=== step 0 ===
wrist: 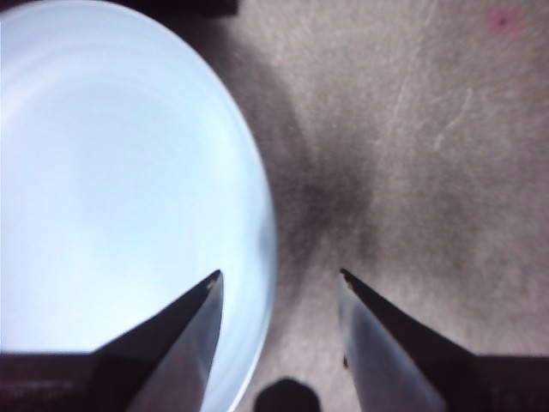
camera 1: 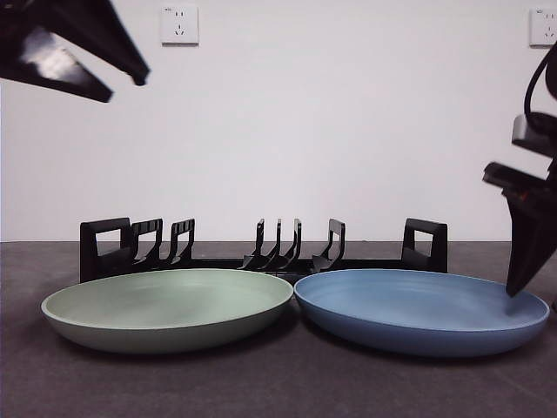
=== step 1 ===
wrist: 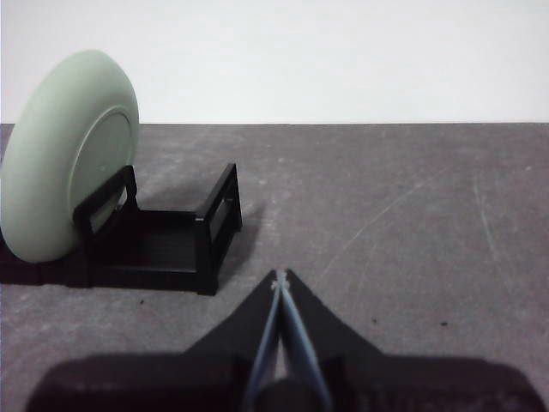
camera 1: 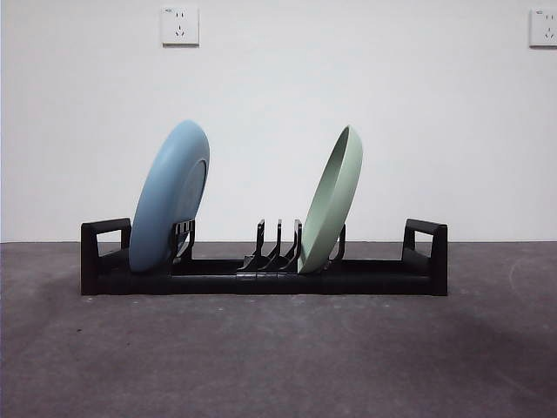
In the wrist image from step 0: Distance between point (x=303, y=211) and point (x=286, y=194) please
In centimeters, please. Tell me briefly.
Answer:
~1.0 centimetres
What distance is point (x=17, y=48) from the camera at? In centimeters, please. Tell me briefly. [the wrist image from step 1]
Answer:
Estimated at 78.1 centimetres.
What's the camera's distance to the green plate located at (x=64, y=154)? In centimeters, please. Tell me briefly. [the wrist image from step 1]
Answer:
I'd say 29.0 centimetres.
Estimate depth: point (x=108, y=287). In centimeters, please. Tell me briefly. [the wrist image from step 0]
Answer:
18.6 centimetres.
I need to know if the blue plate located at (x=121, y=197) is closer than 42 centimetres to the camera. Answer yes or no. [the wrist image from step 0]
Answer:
Yes
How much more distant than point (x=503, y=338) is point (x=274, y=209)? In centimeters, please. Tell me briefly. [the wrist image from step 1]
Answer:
Depth difference is 18.8 centimetres.
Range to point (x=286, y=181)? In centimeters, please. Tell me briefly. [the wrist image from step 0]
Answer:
I'd estimate 16.7 centimetres.
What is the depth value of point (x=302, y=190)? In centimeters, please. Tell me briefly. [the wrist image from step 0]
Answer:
Its depth is about 16.5 centimetres.
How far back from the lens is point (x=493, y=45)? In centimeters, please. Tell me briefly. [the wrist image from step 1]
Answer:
68.8 centimetres.
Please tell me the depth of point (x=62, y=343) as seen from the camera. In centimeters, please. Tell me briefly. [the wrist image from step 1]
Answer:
The depth is 30.0 centimetres.
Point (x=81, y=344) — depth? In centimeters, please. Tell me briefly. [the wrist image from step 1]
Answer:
29.8 centimetres or so.
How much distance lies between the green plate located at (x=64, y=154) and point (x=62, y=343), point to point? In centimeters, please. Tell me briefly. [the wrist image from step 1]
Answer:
Around 14.6 centimetres, point to point.
